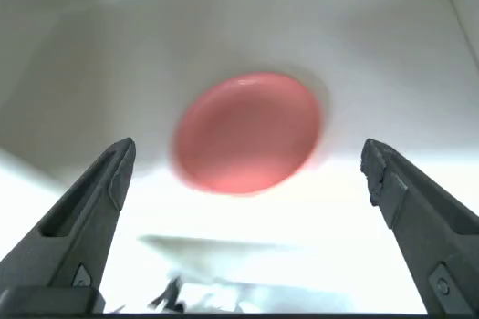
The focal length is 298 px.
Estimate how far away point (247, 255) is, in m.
0.284
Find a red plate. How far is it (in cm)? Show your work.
Pixel: (249, 132)
Edge pixels: (174, 132), (319, 132)
Size in pixels = 319 - 174 = 145 px
Actual size ≈ 16.5 cm
Distance from the camera = focal length * actual size / size in pixels = 298 * 16.5 / 145 = 33.9 cm
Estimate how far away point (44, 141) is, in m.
0.457
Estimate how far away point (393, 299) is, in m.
0.231
